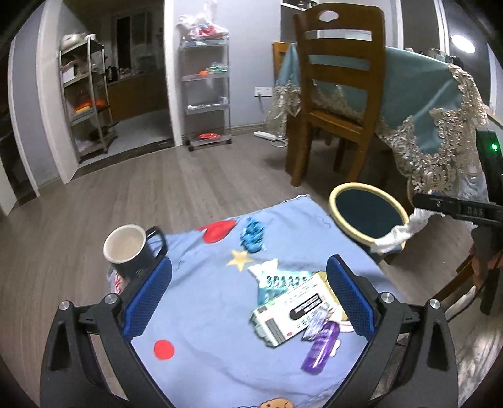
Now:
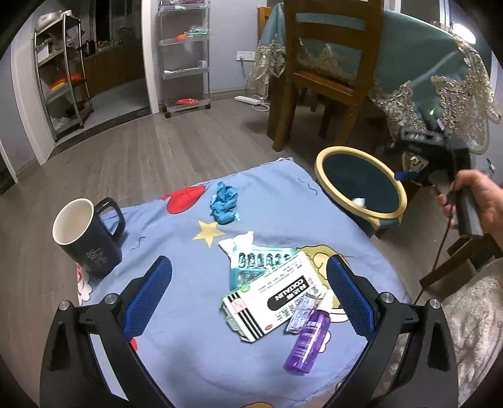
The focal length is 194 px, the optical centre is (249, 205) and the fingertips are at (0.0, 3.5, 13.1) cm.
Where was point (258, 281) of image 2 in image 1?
[282, 297]
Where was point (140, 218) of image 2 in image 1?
[179, 246]
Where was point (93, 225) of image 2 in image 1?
[143, 248]
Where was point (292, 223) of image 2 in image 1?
[309, 252]
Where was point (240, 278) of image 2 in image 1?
[267, 295]
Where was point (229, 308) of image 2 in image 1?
[258, 318]
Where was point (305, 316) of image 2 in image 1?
[319, 325]
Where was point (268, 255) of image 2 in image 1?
[289, 277]
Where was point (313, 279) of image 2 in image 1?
[326, 296]
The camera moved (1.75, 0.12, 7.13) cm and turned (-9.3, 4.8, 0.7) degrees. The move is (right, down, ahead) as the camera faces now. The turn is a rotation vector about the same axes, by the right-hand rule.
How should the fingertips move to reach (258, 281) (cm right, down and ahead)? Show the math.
Match in image 1: (282, 297)
Lens distortion: too large to triangulate
Depth by eye ≈ 23.5 cm
Right of the camera ≈ 1.2 cm
Down from the camera ≈ 9.7 cm
Offset = (right, down, depth) - fingertips = (1.2, 9.7, 23.5) - (0.0, 3.5, 13.1) = (1.2, 6.2, 10.4) cm
Between the fingers? no
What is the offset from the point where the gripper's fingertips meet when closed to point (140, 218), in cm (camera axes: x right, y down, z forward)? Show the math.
Match in image 1: (179, 246)
Lens distortion: too large to triangulate
Depth by eye ≈ 31.2 cm
Right of the camera ≈ -19.7 cm
Down from the camera ≈ 2.3 cm
Offset = (right, down, depth) - fingertips = (-19.7, 2.3, 31.2) - (0.0, 3.5, 13.1) = (-19.7, -1.2, 18.1) cm
Between the fingers? no
